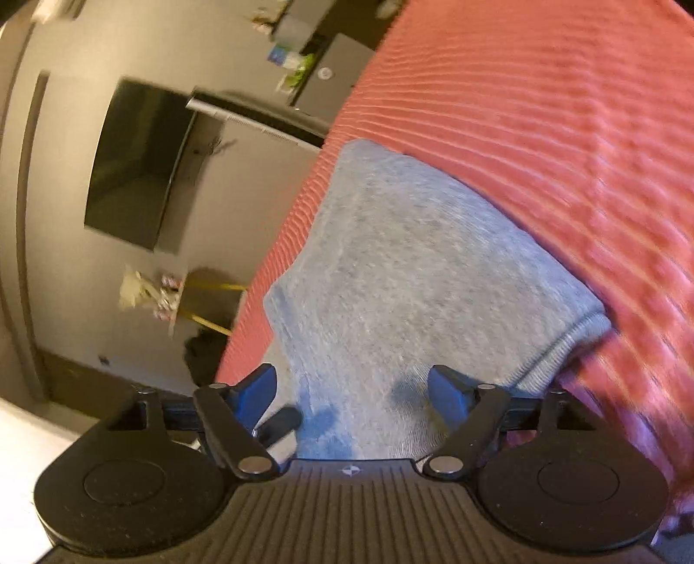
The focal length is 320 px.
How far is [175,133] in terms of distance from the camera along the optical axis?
1438 millimetres

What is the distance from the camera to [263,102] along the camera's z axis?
1.48m

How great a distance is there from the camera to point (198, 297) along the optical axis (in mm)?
2076

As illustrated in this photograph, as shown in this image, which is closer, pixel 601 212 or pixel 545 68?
pixel 601 212

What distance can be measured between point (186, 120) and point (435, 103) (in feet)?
5.52

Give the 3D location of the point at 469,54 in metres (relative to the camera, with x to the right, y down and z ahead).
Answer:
(0.120, -0.248, 0.248)

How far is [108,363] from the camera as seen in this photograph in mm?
2194

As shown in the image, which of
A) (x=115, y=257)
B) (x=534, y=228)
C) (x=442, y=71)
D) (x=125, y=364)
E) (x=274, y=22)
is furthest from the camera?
(x=125, y=364)

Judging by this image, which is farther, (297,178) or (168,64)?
(297,178)

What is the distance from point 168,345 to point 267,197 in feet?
4.58

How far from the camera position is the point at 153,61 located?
1160mm

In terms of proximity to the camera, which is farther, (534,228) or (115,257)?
(115,257)

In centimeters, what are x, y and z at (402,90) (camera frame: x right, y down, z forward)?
(6.5, -26.7, 35.6)

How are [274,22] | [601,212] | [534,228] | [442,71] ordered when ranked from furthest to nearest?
[274,22]
[442,71]
[534,228]
[601,212]

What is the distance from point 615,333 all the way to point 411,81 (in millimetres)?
375

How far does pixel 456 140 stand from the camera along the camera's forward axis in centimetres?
24.3

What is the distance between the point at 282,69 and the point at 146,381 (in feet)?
8.62

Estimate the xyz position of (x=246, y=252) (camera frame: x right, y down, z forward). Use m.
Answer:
(-0.688, -0.292, 2.046)

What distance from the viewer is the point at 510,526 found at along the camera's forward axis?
0.128ft

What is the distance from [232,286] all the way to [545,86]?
6.794 ft

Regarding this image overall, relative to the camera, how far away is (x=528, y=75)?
0.18 metres

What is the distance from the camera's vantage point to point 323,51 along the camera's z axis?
1.12 m

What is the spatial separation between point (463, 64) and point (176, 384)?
9.717 ft
